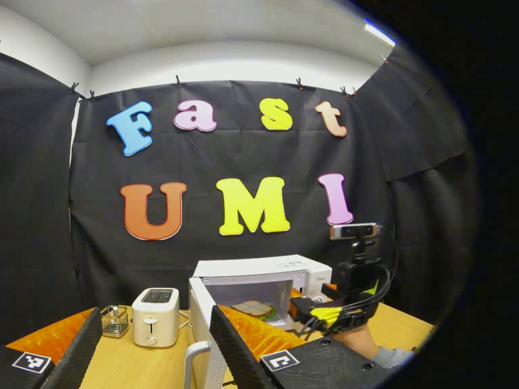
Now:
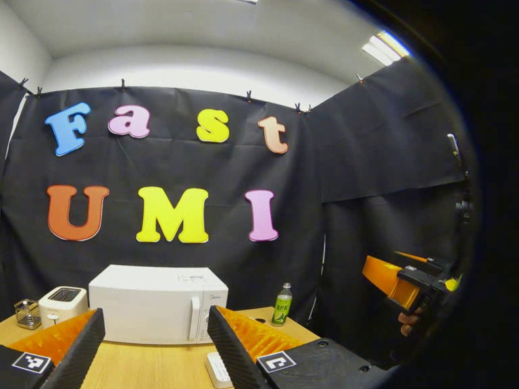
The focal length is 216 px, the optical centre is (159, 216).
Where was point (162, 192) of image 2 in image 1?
[240, 183]
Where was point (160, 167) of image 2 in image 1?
[234, 159]
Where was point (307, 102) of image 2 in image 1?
[351, 86]
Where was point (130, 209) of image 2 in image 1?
[210, 202]
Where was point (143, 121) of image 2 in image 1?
[208, 114]
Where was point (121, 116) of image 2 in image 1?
[185, 111]
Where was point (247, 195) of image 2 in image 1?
[320, 180]
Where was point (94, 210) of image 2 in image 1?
[173, 207]
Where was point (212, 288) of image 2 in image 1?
[316, 269]
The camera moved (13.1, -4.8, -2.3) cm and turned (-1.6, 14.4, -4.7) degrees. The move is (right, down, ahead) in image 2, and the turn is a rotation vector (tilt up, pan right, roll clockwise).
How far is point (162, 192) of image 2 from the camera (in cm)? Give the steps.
Same point in image 1: (240, 183)
Lens distortion: too large to triangulate
Depth by eye ≈ 101.1 cm
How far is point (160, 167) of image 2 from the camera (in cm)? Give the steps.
Same point in image 1: (234, 159)
Lens distortion: too large to triangulate
Depth by eye ≈ 102.2 cm
